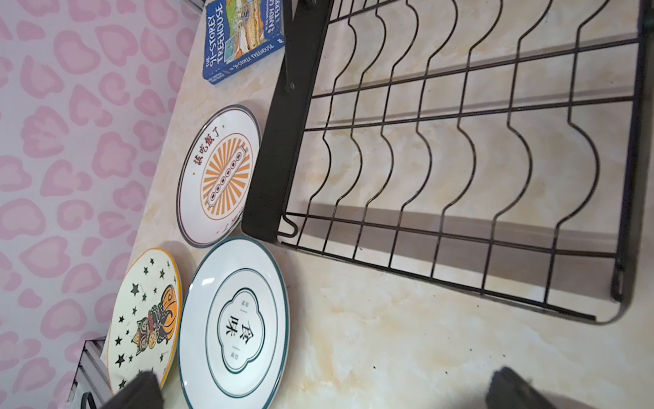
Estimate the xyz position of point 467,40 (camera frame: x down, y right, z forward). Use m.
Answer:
(-0.134, 0.122, 0.290)

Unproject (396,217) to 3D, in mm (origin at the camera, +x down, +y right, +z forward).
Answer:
(11, 62, 302)

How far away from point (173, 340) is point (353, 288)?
29.0 centimetres

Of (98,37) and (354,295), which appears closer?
(354,295)

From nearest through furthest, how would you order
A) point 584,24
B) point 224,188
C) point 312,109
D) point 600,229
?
point 600,229, point 584,24, point 312,109, point 224,188

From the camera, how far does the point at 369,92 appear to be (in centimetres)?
35.2

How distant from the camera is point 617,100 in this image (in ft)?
0.729

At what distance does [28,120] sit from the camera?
1.880 ft

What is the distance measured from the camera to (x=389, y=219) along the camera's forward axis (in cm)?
30.6

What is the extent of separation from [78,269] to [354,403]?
0.635 m

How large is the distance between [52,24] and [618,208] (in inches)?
32.51

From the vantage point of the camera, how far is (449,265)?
266 millimetres

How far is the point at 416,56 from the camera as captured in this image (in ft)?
1.057

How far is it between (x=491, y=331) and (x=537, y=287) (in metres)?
0.042

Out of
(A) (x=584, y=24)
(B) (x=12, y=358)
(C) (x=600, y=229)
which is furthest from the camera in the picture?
(B) (x=12, y=358)

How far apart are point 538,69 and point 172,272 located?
50.5 cm

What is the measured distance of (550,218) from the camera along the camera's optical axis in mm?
231

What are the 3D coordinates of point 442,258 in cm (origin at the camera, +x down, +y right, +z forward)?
(4.0, 9.2, 27.0)

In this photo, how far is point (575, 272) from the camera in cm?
21.8

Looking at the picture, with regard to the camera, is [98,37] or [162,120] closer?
[98,37]

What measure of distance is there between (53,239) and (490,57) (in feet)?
2.479

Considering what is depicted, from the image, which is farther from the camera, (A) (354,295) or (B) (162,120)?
(B) (162,120)

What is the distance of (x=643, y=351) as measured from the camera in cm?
19.2
